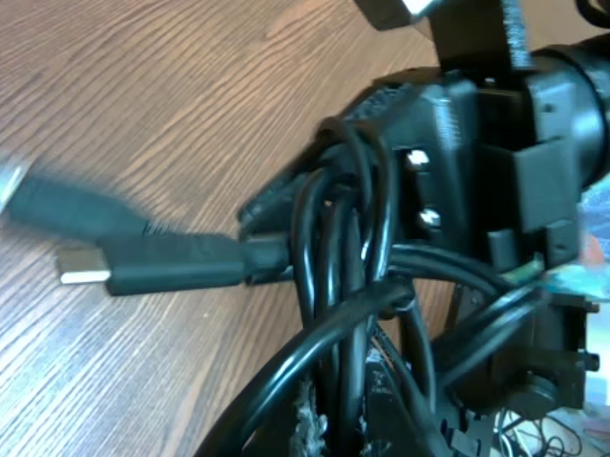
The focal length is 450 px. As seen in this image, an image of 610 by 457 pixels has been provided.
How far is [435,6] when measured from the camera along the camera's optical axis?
142 mm

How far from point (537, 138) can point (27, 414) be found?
36.2 cm

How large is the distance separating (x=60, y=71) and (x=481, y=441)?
536 millimetres

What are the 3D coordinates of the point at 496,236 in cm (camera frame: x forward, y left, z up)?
(14.1, -6.2, -0.3)

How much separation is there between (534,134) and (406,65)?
625mm

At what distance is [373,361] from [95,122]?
0.441 m

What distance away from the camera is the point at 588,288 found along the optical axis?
1001mm

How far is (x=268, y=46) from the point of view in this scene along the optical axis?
0.597 m

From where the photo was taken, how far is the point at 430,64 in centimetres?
72.7

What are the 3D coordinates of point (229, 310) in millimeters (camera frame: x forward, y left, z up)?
(414, 66, -73)

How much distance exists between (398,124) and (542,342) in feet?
0.857

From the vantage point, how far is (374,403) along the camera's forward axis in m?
0.074

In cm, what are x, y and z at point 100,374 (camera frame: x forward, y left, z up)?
(35.5, 15.2, -11.0)

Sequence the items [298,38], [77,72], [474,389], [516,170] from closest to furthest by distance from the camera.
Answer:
[516,170] → [474,389] → [77,72] → [298,38]

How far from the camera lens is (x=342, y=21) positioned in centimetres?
68.9

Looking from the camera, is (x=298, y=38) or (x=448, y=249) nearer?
(x=448, y=249)

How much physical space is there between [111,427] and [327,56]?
0.515 meters

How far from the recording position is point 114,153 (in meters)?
0.444

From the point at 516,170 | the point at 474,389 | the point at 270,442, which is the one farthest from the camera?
the point at 474,389

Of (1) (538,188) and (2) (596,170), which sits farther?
(2) (596,170)

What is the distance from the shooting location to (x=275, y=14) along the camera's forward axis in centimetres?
63.3

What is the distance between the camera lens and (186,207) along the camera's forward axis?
0.446m

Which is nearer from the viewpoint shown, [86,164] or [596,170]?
[596,170]
